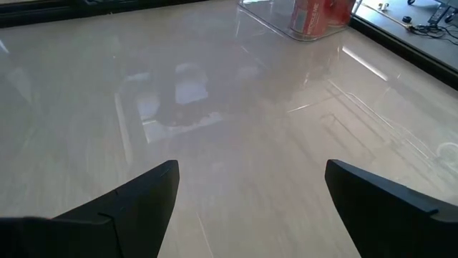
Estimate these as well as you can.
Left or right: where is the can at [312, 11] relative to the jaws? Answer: Right
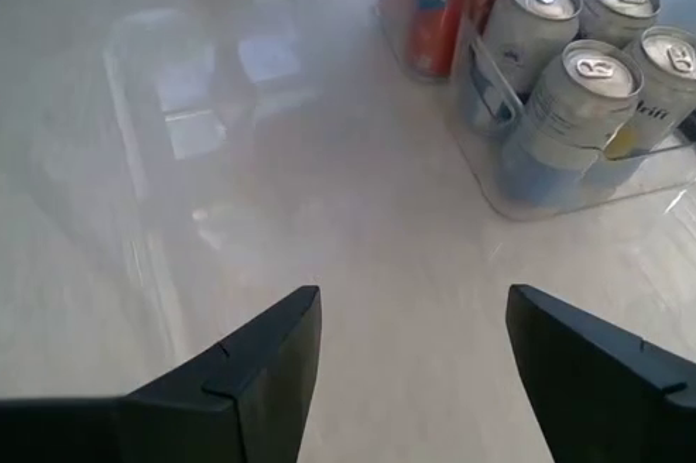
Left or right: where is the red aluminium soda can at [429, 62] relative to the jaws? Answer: Right
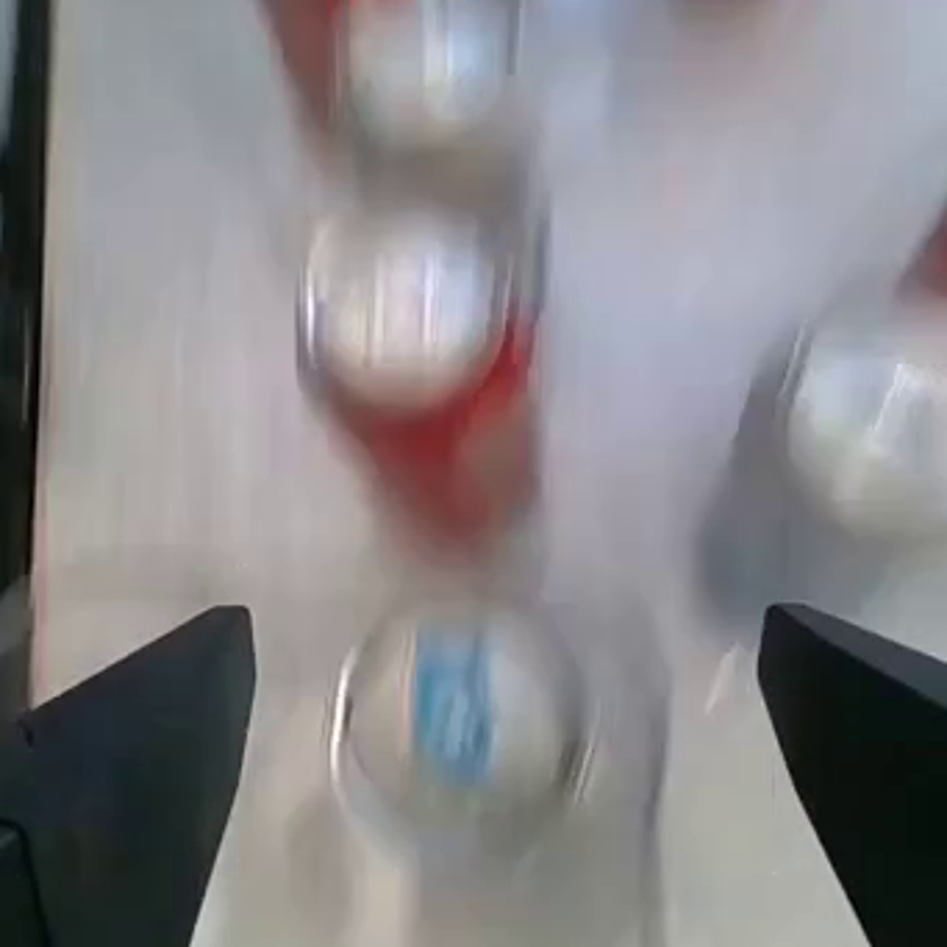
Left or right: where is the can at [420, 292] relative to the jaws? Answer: Left
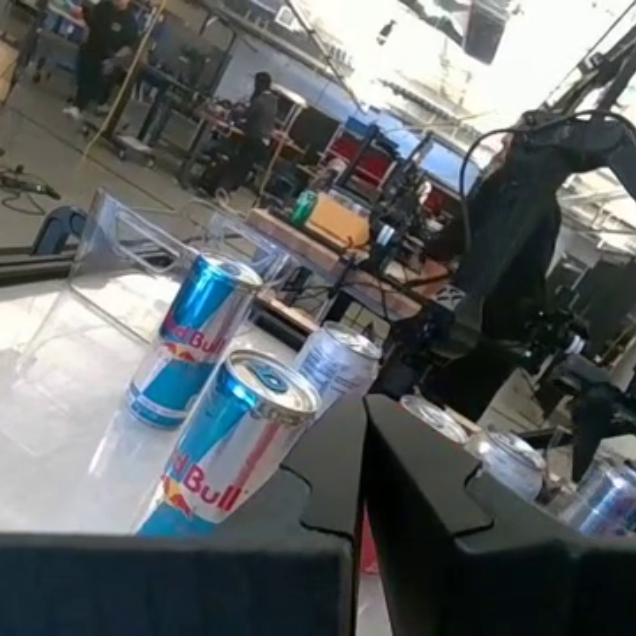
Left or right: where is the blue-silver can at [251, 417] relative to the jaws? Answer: Left
